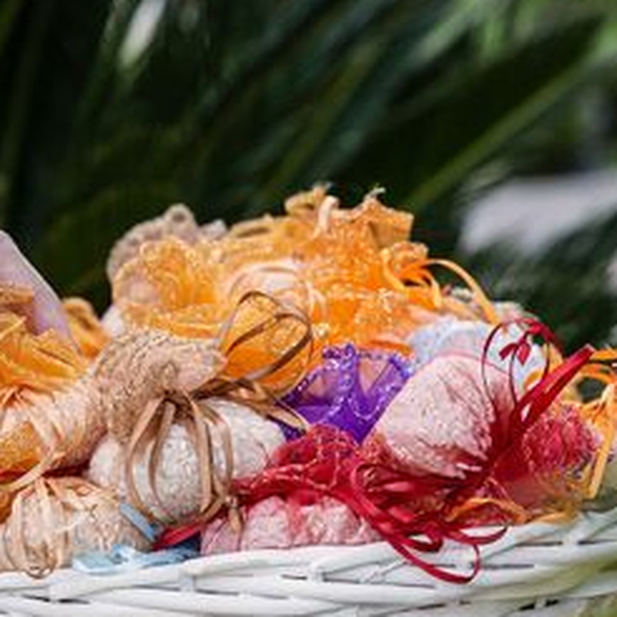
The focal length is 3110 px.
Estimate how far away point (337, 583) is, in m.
1.074
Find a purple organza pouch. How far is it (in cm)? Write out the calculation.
Pixel: (349, 390)
Edge pixels: (292, 410), (410, 367)
Size in the image = √((410 − 292)² + (410 − 367)²) = 126 px
Physical size ≈ 4.7 cm
Depth = focal length × physical size / size in the image = 3110 × 4.7 / 126 = 116.0 cm
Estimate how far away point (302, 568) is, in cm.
107.9
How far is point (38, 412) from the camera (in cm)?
115.5
